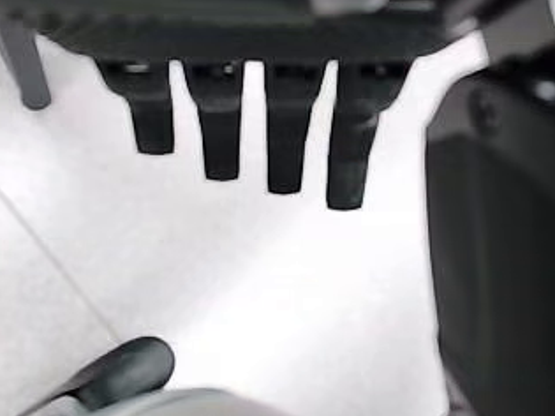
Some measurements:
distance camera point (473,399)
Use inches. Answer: Approximately 3 in.
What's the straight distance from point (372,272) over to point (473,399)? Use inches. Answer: Around 24 in, point to point.
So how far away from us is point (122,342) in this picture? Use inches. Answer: Its depth is about 22 in.
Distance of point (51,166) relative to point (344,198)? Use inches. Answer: Close to 18 in.
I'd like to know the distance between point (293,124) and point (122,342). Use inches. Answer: I get 19 in.
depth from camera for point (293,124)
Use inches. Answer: Point (293,124) sits about 6 in away.
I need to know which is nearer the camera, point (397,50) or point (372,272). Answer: Point (397,50) is closest.
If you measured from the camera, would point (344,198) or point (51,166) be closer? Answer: It looks like point (344,198) is nearer.
